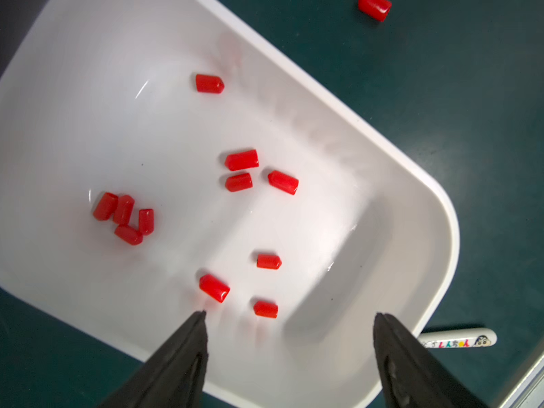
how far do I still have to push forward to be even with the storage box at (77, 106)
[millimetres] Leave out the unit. 93
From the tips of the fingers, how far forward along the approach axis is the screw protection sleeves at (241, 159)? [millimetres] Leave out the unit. 101
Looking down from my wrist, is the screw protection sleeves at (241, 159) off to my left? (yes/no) yes
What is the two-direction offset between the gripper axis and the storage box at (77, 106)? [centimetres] left: 13.9, then up: 7.1
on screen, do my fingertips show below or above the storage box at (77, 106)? below
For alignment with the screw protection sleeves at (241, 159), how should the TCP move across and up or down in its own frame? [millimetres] left: 39, then up: 35
